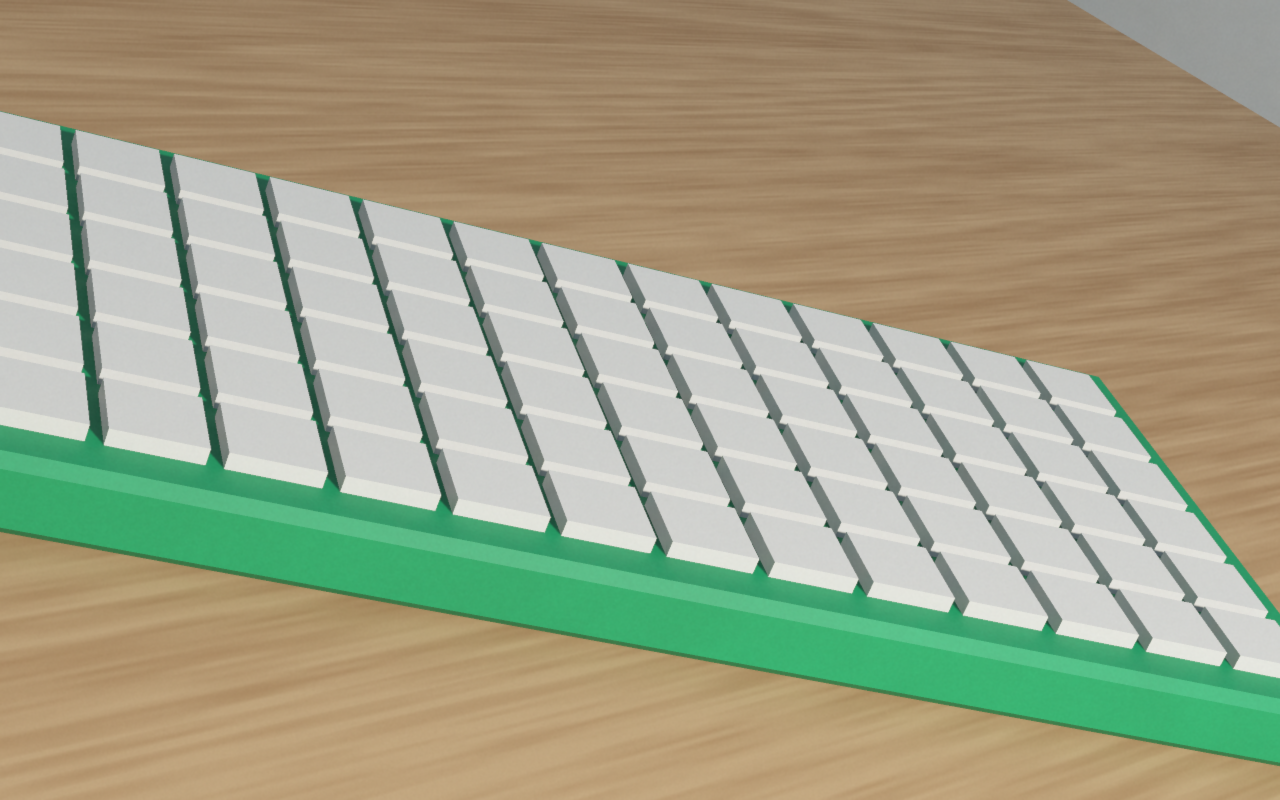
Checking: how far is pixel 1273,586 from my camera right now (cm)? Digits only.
55.2
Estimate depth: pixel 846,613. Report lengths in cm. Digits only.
43.9
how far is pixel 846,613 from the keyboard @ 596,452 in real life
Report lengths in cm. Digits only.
5.1
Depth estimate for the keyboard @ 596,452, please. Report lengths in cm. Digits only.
45.1
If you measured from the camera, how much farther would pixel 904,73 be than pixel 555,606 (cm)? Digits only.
37.3
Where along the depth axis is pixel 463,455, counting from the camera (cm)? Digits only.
43.2
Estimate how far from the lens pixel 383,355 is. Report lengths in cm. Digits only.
45.4
